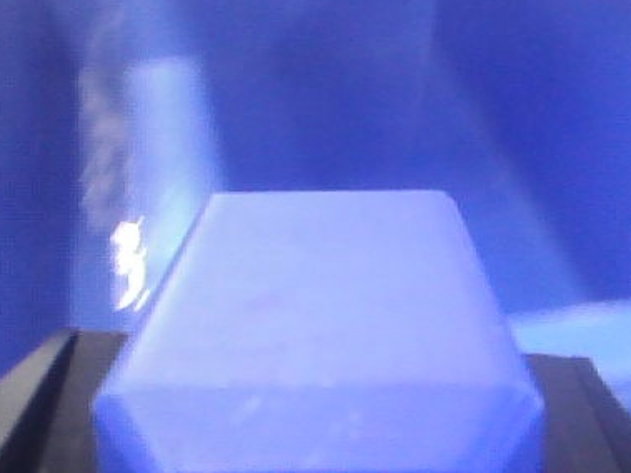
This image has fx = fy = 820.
How far off is the point at 208,310 from whoever took this picture?
a: 298 mm b: 170 mm c: 524 mm d: 97 mm
d
Taking 1000 mm as the threshold, is the point at 586,287 beyond it from the camera?
a: Yes b: No
b
What's the depth of the point at 54,242 in this frame?
a: 698 mm b: 494 mm
b
